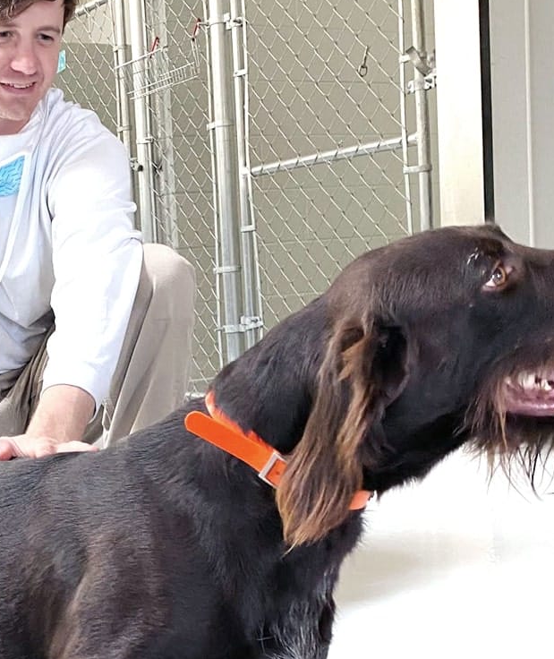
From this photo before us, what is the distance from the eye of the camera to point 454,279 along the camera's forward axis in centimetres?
137

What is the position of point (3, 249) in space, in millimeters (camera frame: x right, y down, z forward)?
(-647, -189, 2618)

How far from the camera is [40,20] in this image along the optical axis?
241cm

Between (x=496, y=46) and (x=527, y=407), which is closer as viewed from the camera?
(x=527, y=407)

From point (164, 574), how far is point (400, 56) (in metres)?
2.97

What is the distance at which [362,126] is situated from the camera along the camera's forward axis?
5129 mm

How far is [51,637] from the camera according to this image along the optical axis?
4.94 feet

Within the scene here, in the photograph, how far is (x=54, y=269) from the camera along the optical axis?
2.60 metres

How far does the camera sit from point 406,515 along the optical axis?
366 cm

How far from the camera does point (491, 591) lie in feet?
8.70

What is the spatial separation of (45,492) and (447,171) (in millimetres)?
3372

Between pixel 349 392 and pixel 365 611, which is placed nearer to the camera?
pixel 349 392

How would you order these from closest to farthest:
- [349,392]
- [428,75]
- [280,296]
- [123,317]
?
[349,392] → [123,317] → [428,75] → [280,296]

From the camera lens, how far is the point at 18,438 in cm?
192

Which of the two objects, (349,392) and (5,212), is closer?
(349,392)

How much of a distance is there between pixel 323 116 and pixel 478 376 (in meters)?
3.85

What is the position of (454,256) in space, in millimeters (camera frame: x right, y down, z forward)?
(216, -88, 1388)

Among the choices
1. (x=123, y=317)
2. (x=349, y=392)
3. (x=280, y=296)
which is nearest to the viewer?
(x=349, y=392)

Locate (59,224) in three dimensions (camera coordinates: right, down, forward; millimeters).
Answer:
(-494, -238, 2527)

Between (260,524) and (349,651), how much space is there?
3.19 ft

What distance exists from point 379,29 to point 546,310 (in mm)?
3986

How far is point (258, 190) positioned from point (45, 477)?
339cm

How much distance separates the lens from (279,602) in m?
1.42
